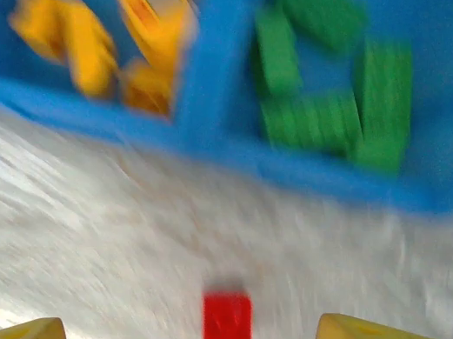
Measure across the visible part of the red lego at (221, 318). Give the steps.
Real span ≈ 3.1 cm
Opposite edges: (203, 318), (251, 320)
Span in the image = √((251 - 203)² + (320 - 318)²) = 48 px
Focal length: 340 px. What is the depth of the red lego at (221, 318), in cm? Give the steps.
Depth = focal length · real span / span in the image = 340 · 3.1 / 48 = 22.0 cm
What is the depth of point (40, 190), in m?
0.248
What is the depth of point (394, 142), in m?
0.214
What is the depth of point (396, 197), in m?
0.191
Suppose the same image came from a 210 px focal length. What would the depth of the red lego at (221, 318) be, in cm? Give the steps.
Depth = focal length · real span / span in the image = 210 · 3.1 / 48 = 13.6 cm
